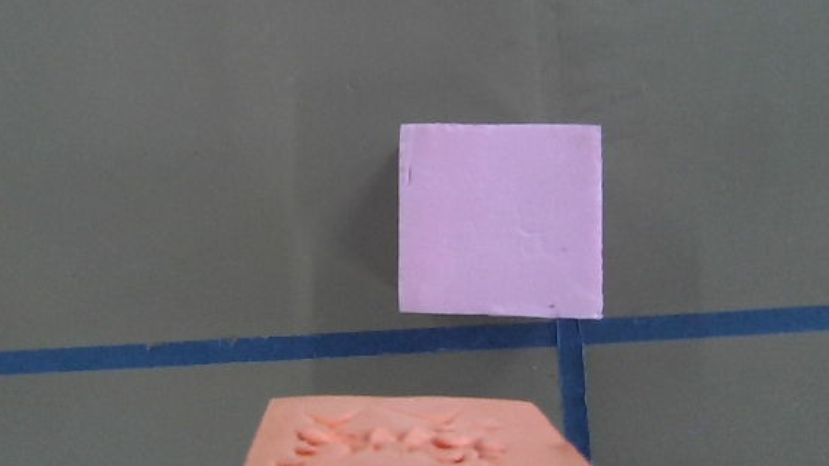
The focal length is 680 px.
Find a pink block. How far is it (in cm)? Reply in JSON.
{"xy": [500, 233], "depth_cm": 21.0}
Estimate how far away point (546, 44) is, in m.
0.27
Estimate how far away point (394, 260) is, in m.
0.27
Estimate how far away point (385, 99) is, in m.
0.27
